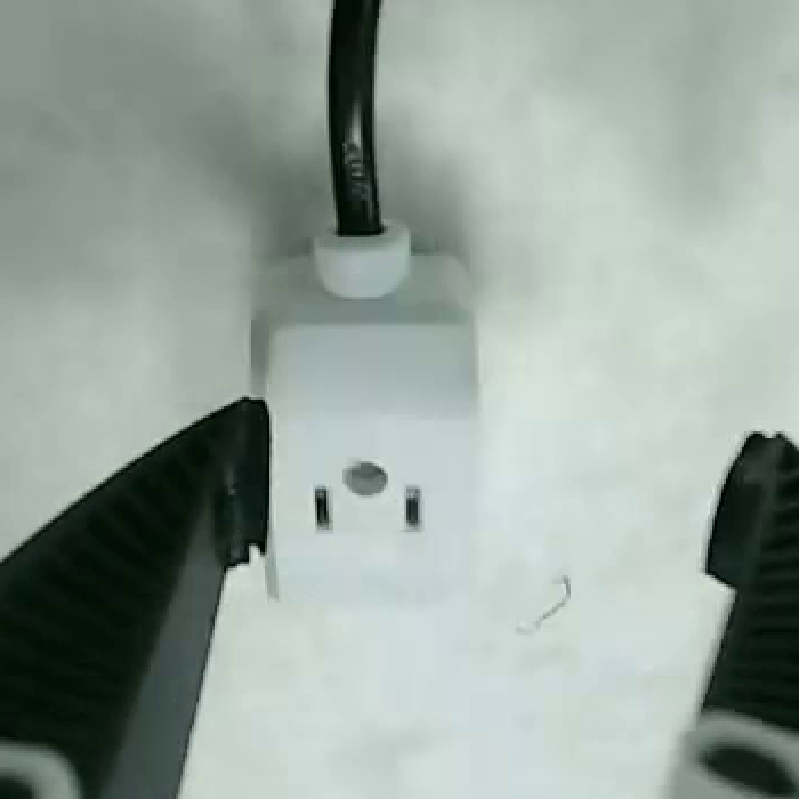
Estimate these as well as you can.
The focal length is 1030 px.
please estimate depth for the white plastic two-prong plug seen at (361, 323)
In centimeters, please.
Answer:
13.1 cm.
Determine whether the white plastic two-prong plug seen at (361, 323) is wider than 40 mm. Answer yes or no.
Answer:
No.
